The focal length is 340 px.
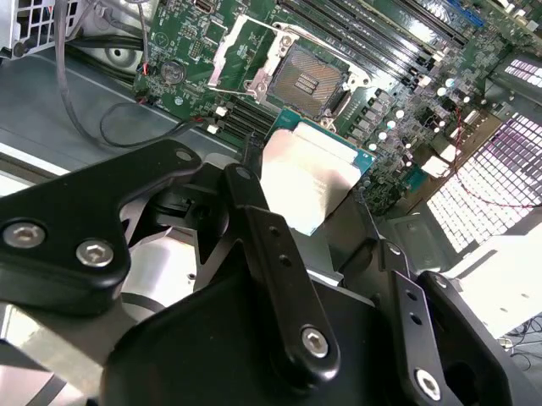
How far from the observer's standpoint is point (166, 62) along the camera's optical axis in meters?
0.30

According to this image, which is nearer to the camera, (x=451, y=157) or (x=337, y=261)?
(x=337, y=261)

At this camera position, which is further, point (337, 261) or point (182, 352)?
point (337, 261)

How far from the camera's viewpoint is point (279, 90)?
12.37 inches

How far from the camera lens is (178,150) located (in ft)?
0.35

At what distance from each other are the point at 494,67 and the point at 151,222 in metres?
0.34

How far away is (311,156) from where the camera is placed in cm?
14.2

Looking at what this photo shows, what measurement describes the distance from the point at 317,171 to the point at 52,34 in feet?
0.86

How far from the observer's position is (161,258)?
421 mm

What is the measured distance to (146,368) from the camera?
5.3cm

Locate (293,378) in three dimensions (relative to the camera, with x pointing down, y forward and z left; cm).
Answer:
(3.2, 5.9, -0.4)

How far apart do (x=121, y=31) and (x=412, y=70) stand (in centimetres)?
26.8

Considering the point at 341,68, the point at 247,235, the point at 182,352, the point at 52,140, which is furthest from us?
the point at 341,68

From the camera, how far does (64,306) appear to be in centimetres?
6.0

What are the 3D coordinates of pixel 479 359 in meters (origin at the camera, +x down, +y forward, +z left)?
(0.042, 0.088, -0.056)

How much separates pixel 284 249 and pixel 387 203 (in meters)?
0.33

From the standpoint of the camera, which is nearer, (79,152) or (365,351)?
(365,351)

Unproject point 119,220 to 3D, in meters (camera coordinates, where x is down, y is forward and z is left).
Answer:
(0.004, 0.074, 0.033)

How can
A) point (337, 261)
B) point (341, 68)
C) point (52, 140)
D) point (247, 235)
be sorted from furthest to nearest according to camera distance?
1. point (341, 68)
2. point (52, 140)
3. point (337, 261)
4. point (247, 235)

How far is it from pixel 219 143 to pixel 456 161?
9.29 inches

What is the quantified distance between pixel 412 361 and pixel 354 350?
0.040ft

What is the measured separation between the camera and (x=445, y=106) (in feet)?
1.03

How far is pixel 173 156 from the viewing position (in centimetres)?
10.3
